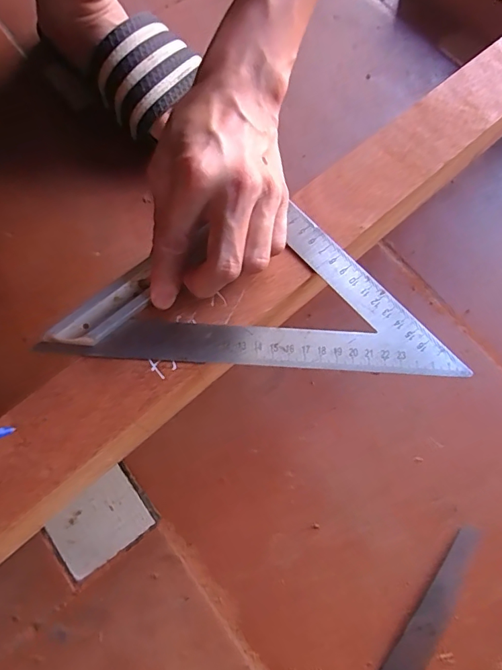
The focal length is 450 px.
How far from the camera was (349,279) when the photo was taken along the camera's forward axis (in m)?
0.30

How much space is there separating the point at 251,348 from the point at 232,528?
0.15m

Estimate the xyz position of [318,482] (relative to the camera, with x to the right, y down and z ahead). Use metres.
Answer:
(0.054, 0.116, 0.362)

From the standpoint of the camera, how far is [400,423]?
0.38m

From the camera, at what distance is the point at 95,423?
0.888 feet

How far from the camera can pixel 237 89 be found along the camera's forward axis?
26.9 centimetres

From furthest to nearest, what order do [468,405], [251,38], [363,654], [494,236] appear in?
[494,236], [468,405], [363,654], [251,38]

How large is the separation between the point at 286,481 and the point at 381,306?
0.531 feet

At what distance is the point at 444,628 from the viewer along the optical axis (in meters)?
0.33

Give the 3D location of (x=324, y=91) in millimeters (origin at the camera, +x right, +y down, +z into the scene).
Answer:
(79, -263, 477)

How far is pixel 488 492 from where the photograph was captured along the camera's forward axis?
0.36 meters

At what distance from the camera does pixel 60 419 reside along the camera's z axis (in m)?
0.27

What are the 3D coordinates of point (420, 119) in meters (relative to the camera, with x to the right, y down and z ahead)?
(0.130, -0.166, 0.339)

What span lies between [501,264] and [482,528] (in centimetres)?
23.6

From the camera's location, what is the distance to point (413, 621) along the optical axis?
1.086 ft

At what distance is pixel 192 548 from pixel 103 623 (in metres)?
0.08

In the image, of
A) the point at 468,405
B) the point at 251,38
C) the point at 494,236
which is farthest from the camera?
the point at 494,236

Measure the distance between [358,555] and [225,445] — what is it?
130mm

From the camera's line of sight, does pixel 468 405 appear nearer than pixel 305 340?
No

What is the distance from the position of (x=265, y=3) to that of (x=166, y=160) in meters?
0.11

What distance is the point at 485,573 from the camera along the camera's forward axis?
34.0cm

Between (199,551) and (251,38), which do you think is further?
(199,551)

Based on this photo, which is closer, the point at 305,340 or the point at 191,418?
the point at 305,340
